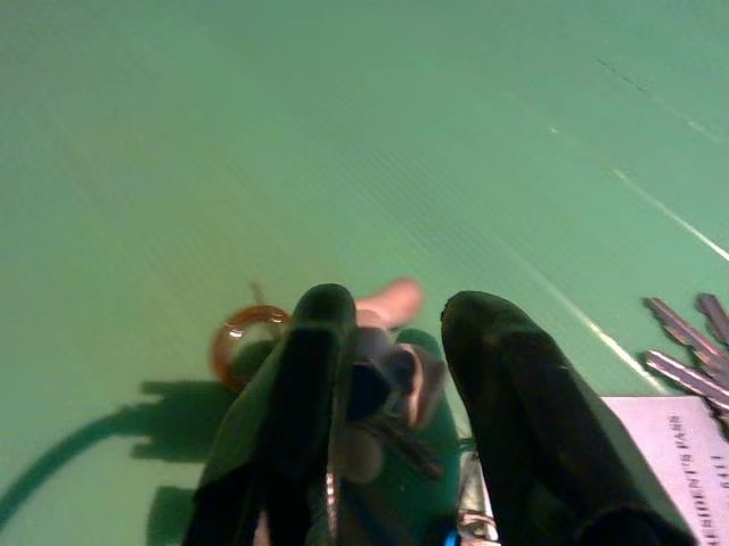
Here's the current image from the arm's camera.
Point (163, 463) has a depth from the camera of 12cm.
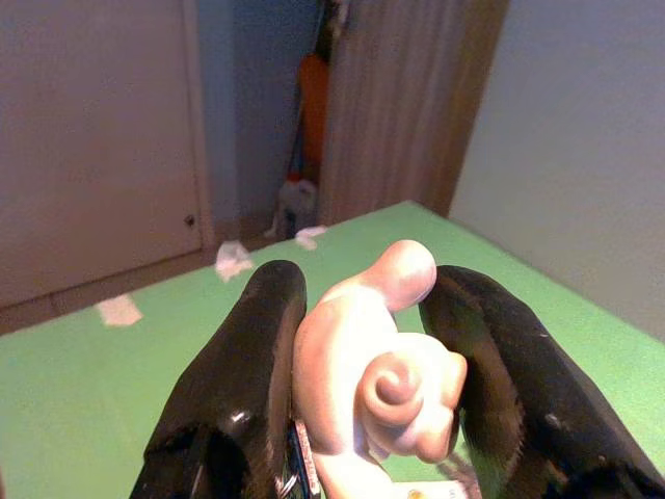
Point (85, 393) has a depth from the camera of 35cm.
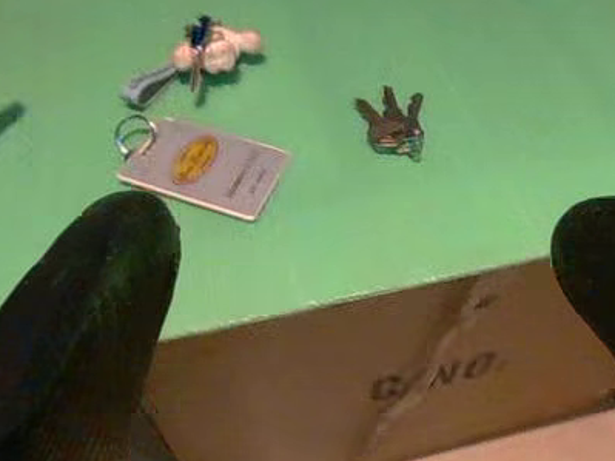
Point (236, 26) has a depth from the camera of 42cm.
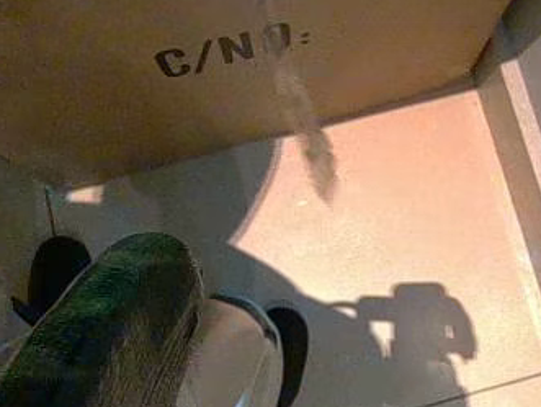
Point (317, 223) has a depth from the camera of 72cm.
